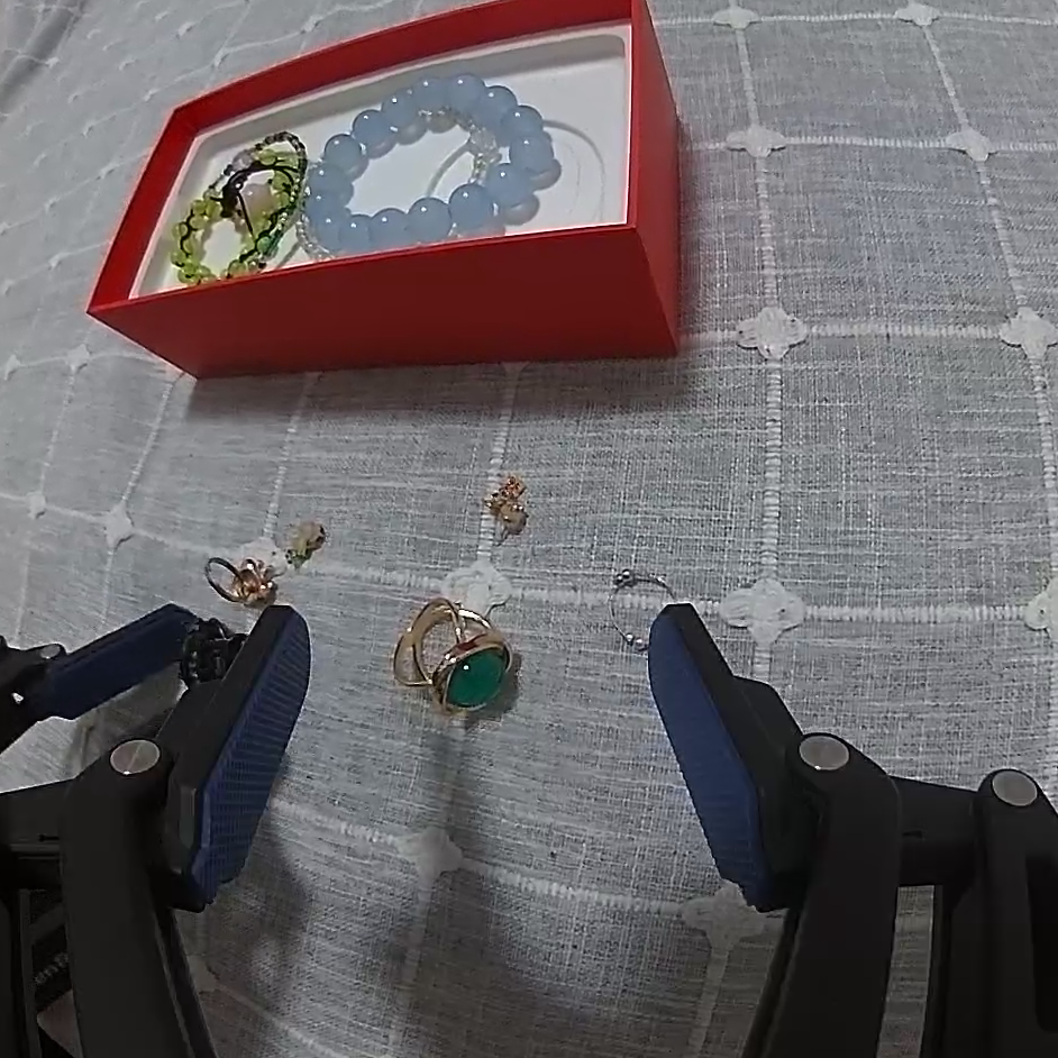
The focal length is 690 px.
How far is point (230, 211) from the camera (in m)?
0.208
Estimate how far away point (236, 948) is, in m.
0.151
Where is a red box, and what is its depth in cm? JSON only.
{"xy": [526, 293], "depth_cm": 15.9}
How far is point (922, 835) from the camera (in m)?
0.061
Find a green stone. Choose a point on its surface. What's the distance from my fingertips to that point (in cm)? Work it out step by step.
Where the fingertips would meet: pixel (490, 631), depth ≈ 12.9 cm
Green stone: pixel (476, 678), depth ≈ 15.2 cm
Forward = object depth − fingertip depth = 15.2 − 12.9 = 2.3 cm
Right of the fingertips ≈ -0.3 cm
Down from the fingertips ≈ 1.8 cm
Straight-line distance = √(forward² + right² + down²) = √(2.3² + (-0.3)² + 1.8²) = 2.9 cm
